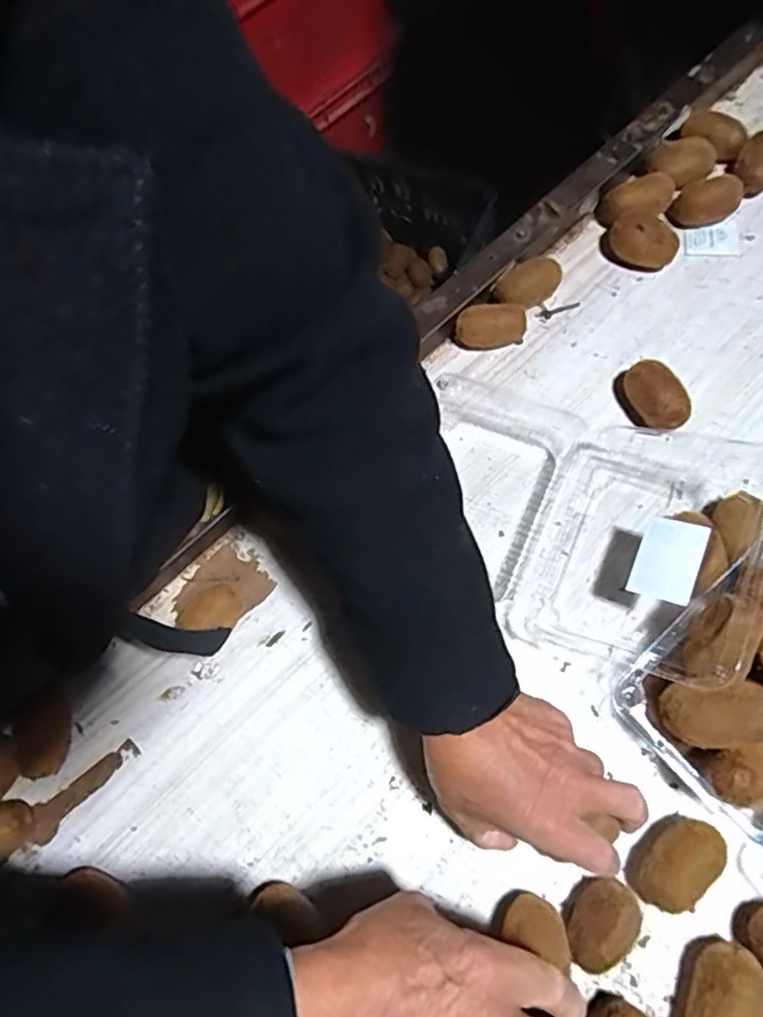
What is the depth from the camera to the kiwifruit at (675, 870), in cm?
42.1
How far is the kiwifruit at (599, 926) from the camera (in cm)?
41.4
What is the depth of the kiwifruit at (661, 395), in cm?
54.6
